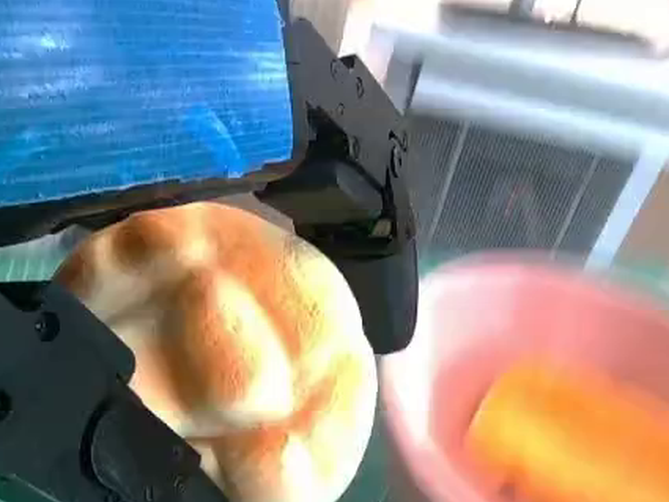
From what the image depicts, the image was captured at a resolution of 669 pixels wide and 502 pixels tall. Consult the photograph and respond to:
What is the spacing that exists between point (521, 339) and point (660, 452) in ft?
0.275

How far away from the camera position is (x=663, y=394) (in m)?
0.324

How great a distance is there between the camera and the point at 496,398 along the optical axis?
0.321 m

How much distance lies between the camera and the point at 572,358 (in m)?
0.345

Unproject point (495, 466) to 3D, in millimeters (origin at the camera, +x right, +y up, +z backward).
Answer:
(80, -107, -310)

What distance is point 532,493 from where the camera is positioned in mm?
299

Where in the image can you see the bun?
(230, 354)

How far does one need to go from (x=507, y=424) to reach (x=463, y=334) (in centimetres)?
5.0

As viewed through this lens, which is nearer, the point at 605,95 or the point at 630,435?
the point at 630,435

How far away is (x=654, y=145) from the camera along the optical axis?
1.127m

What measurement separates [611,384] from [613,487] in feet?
0.210

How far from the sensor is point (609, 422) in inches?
12.09

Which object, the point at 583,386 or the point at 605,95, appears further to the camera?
the point at 605,95

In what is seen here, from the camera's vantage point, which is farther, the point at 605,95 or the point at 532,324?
the point at 605,95

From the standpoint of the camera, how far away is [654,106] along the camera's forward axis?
3.573 ft

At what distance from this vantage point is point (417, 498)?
200 millimetres

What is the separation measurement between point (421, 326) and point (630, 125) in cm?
96.9

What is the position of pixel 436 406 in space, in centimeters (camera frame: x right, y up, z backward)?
(5.3, -8.1, -32.2)

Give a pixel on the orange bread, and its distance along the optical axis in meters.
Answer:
[600,465], 0.293 meters
